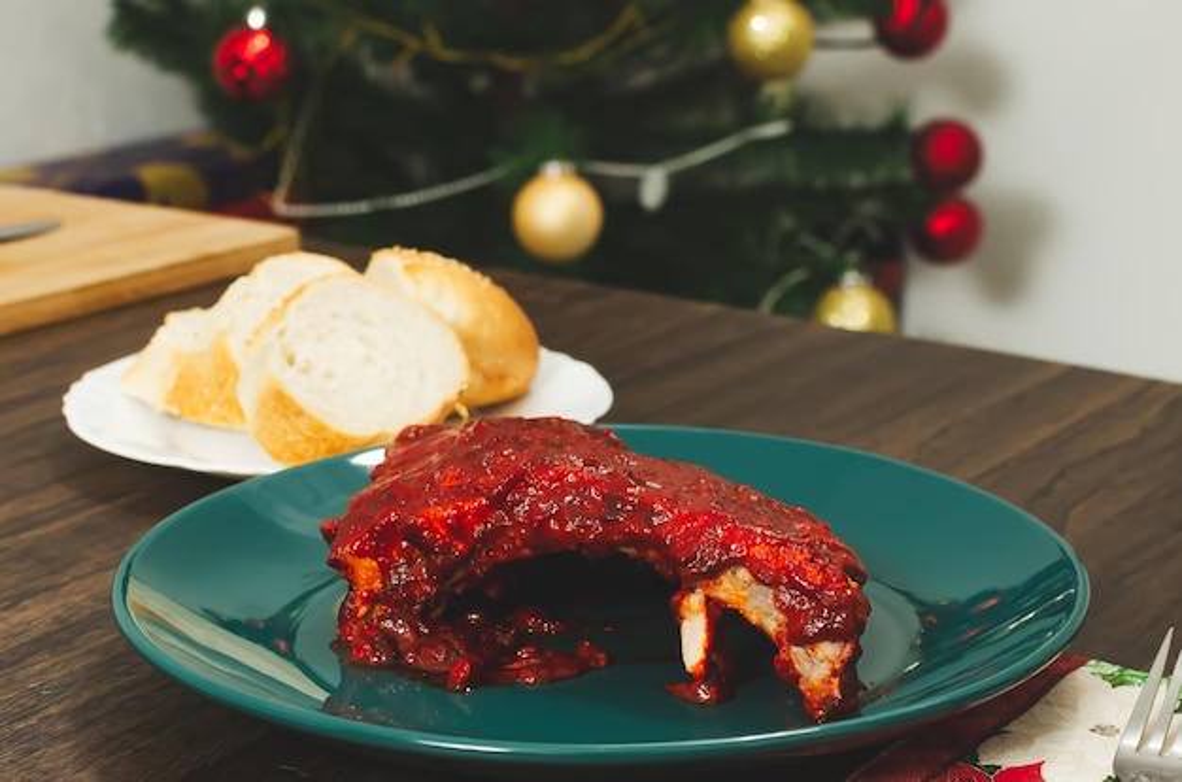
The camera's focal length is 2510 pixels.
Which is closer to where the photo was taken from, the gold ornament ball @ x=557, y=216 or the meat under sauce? The meat under sauce.
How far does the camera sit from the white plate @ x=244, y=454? About 89.1 cm.
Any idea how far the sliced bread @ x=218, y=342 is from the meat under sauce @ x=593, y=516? About 27.9 cm.
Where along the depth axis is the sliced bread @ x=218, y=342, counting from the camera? About 93.2 cm.
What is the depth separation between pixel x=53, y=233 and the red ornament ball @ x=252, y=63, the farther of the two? About 45.5 cm.
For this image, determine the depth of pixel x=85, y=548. About 82.3 cm.
